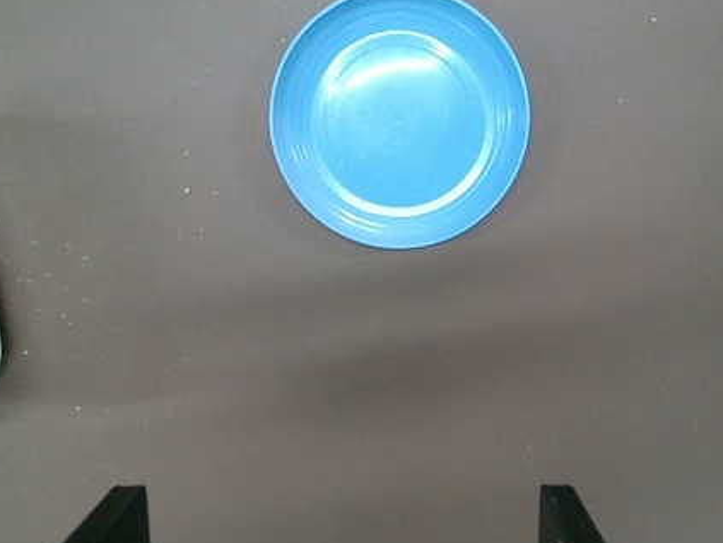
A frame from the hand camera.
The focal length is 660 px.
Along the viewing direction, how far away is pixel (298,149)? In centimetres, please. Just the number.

51

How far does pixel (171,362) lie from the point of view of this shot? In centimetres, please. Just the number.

57

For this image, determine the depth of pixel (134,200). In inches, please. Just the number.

21

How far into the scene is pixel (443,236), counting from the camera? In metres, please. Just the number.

0.52

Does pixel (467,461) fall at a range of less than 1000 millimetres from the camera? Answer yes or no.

Yes.

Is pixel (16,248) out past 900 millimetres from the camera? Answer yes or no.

No.

